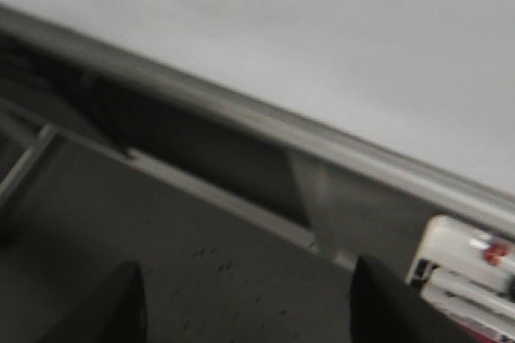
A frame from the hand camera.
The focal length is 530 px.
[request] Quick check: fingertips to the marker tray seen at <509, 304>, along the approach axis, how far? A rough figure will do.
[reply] 19 centimetres.
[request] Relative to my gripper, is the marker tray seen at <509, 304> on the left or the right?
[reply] Right.
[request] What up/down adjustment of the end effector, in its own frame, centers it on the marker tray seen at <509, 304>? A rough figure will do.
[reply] Down 15 centimetres.
